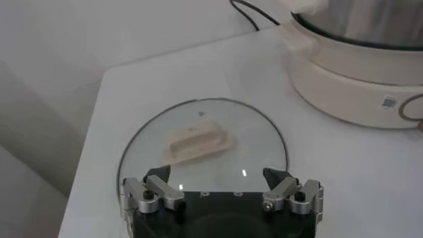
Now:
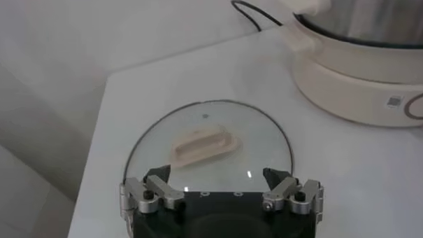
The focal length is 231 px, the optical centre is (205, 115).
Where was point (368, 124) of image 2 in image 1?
[363, 125]
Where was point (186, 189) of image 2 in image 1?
[180, 187]
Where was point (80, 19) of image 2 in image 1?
[76, 14]
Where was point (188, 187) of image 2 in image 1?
[182, 185]
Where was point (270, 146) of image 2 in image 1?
[266, 145]
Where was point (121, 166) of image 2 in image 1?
[115, 163]
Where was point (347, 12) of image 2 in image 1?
[345, 13]
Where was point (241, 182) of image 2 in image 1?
[236, 180]
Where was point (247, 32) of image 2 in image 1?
[244, 31]
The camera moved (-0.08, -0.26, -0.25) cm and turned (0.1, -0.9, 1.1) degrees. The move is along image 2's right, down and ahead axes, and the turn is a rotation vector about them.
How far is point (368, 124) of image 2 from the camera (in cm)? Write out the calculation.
Same point in image 1: (363, 125)
Lens distortion: small
Corrected for the turn = (363, 125) rotated by (-0.1, 0.9, -1.1) degrees = (369, 122)
Shift in y = 122 - 124 = -2 px, too small to triangulate
Depth: about 37.8 cm
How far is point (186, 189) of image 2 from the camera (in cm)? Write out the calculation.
Same point in image 1: (180, 187)
Lens distortion: small
Corrected for the turn = (180, 187) rotated by (-0.1, 0.9, -1.1) degrees = (185, 188)
Shift in x = 185 - 186 = -1 px, too small to triangulate
Depth: about 34.9 cm
